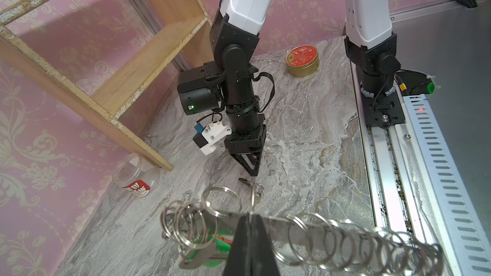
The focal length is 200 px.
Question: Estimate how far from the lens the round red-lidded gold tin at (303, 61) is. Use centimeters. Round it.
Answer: Roughly 60 centimeters.

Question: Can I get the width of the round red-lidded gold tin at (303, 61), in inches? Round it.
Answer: Maybe 4 inches.

